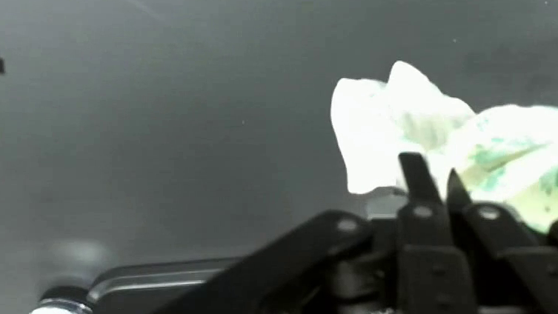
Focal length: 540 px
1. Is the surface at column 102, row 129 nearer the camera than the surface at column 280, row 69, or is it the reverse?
The surface at column 280, row 69
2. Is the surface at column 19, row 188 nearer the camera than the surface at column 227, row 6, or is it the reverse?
The surface at column 227, row 6
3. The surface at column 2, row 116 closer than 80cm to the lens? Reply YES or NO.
YES
